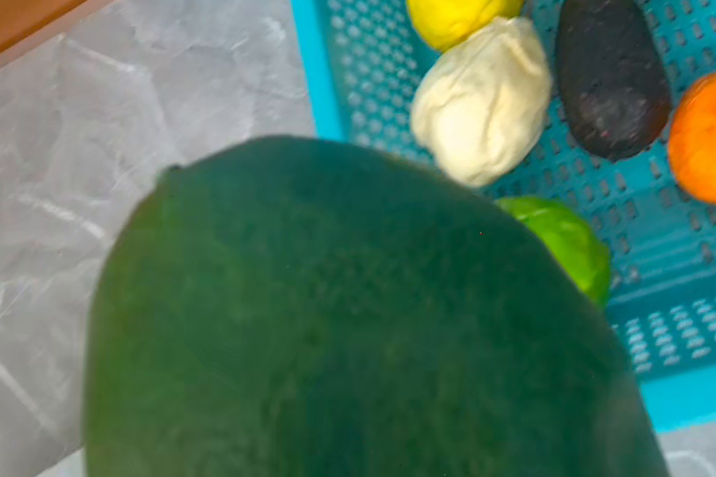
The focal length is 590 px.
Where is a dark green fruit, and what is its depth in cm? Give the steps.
Pixel: (610, 75)
Edges: (557, 84), (658, 55)
Span in the image = √((658 - 557)² + (84 - 55)²) = 105 px
Actual span ≈ 4.9 cm
Distance from the camera = focal length · actual span / span in the image = 590 · 4.9 / 105 = 27.5 cm
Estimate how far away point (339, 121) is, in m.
0.276
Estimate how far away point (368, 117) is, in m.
0.301
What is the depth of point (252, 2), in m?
0.452
